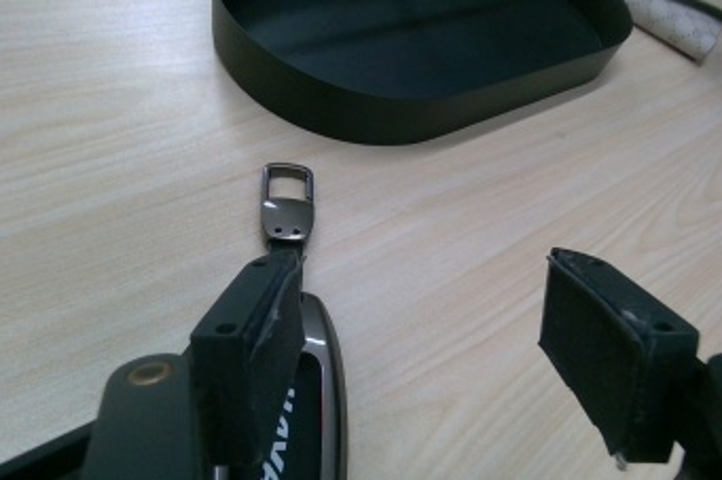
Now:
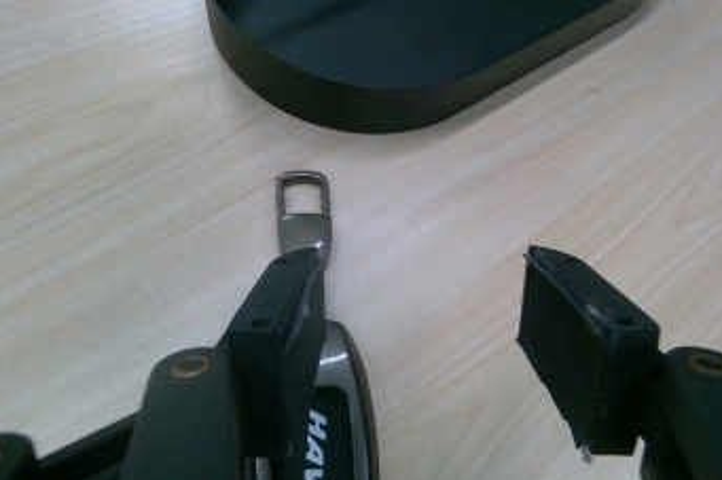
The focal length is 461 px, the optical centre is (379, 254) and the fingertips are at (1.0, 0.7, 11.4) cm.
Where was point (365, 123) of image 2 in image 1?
[352, 131]
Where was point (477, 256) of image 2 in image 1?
[454, 259]
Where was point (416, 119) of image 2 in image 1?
[400, 134]
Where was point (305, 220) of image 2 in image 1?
[289, 207]
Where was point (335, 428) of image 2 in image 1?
[303, 398]
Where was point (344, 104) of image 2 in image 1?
[334, 108]
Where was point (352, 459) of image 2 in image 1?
[320, 436]
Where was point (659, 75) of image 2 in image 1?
[615, 130]
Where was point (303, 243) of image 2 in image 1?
[284, 230]
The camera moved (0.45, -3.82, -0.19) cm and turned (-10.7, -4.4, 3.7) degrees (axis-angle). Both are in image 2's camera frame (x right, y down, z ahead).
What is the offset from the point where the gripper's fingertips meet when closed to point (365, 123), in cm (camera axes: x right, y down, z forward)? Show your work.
Match in image 1: (352, 131)
Lens distortion: small
With the camera's turn undone = (352, 131) rotated by (10.7, 4.4, -3.7) degrees = (376, 34)
Disparity in y = 34 - 123 = -89 px
Pixels from centre = 34 - 254 = -220 px
Depth = (focal length · move down - pixels from centre · move ahead) / disparity = (461 · (-3.82) - (-220) · (-0.19)) / (-89) = (-1761.02 - 41.8) / (-89) = -1802.82 / (-89) = 20.3 cm
Right of the camera = (x - centre x) · depth / focal length = (365 - 379) · 20.3 / 461 = -0.6 cm
Down from the camera = (y - centre y) · depth / focal length = (123 - 254) · 20.3 / 461 = -5.8 cm
Offset = (right, down, depth) - fingertips = (-0.6, -5.8, 20.3) - (1.0, 0.7, 11.4) = (-1.6, -6.5, 8.9) cm
Between the fingers? no
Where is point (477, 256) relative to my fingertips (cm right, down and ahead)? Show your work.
Match in image 1: (454, 259)
Lens distortion: small
With the camera's turn undone = (454, 259) rotated by (10.7, 4.4, -3.7) degrees = (490, 165)
Disparity in y = 165 - 256 = -91 px
Pixels from centre = 165 - 254 = -89 px
Depth = (focal length · move down - pixels from centre · move ahead) / disparity = (461 · (-3.82) - (-89) · (-0.19)) / (-91) = (-1761.02 - 16.91) / (-91) = -1777.93 / (-91) = 19.5 cm
Right of the camera = (x - centre x) · depth / focal length = (477 - 379) · 19.5 / 461 = 4.1 cm
Down from the camera = (y - centre y) · depth / focal length = (256 - 254) · 19.5 / 461 = 0.1 cm
Offset = (right, down, depth) - fingertips = (4.1, 0.1, 19.5) - (1.0, 0.7, 11.4) = (3.1, -0.6, 8.1) cm
Between the fingers? no
